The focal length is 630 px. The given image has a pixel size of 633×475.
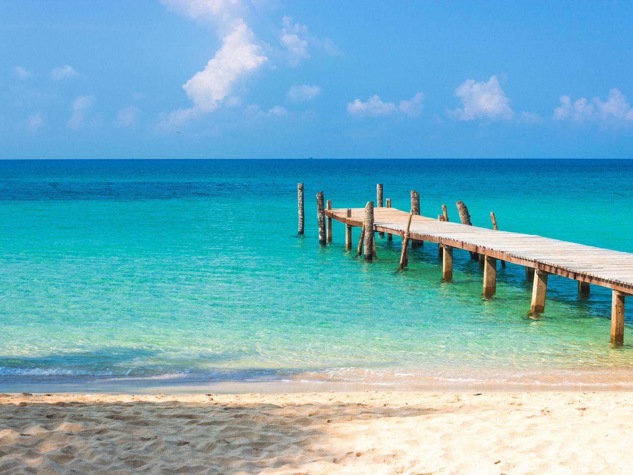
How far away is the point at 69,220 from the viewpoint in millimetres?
32836

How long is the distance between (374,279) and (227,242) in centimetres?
911

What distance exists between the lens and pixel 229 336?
1119 cm

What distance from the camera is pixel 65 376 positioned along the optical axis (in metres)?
9.05

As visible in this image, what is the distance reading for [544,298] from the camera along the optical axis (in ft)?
41.6

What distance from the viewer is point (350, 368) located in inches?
373

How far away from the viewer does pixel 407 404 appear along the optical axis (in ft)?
24.1

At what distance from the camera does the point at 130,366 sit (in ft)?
31.2

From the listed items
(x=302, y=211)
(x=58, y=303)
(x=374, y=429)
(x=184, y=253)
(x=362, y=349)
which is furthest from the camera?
(x=302, y=211)

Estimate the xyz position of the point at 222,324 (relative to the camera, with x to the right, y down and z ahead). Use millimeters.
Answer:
(-1783, 1651, 11945)

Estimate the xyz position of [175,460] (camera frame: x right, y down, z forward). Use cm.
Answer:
(-122, 193, 548)

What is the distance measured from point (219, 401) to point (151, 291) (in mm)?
7950

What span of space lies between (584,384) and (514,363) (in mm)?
1233

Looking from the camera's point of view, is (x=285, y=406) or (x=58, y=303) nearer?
(x=285, y=406)

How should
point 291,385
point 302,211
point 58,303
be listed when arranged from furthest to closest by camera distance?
point 302,211
point 58,303
point 291,385

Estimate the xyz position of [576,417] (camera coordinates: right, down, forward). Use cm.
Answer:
(274, 189, 664)

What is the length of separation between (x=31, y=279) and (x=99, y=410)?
419 inches

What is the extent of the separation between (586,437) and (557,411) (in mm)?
973

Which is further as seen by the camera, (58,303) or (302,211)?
(302,211)

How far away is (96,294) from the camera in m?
14.6

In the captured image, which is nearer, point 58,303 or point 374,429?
point 374,429

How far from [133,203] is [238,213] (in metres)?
12.1

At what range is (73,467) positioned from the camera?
207 inches
